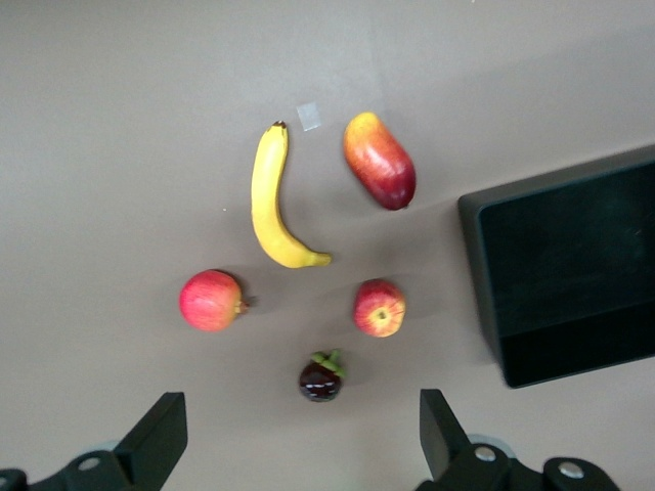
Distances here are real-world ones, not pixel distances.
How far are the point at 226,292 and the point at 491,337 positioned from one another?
34.3 centimetres

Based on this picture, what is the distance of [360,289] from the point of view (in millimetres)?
521

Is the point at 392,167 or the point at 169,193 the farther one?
the point at 169,193

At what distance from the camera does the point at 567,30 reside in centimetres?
45.8

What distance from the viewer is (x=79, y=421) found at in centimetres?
61.9

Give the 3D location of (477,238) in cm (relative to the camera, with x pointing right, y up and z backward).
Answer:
(16.6, 1.3, -44.8)

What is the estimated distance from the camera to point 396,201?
47.2cm

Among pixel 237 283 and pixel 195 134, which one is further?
pixel 237 283

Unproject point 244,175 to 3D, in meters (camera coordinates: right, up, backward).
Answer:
(-0.111, 0.095, -0.508)

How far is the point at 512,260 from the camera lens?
0.54m

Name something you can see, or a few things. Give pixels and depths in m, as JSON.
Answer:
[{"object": "banana", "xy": [267, 199], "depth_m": 0.485}, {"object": "box", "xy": [482, 256], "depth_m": 0.450}, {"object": "apple", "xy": [381, 306], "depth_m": 0.498}]

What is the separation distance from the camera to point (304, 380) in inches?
21.61

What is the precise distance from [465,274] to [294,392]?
1.009 ft

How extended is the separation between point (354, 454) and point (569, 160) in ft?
1.76

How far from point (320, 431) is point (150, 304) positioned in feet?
1.06

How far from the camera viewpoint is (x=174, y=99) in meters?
0.48

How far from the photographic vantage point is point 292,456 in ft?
2.10

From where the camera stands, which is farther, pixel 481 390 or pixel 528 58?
pixel 481 390
